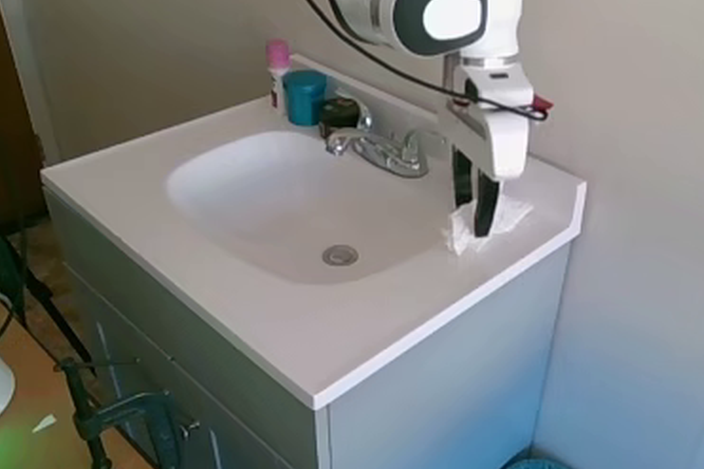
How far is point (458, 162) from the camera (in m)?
0.956
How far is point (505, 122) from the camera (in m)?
0.807
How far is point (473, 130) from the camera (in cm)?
86.8
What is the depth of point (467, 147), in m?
0.893
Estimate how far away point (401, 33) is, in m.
0.755
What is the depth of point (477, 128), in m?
0.862
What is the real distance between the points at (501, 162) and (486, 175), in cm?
5.3
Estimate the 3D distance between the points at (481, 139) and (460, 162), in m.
0.105
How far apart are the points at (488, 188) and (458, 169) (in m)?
0.087
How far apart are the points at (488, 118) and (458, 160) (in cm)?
15.5
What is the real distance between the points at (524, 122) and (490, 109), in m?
0.040
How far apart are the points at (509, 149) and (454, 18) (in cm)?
15.1
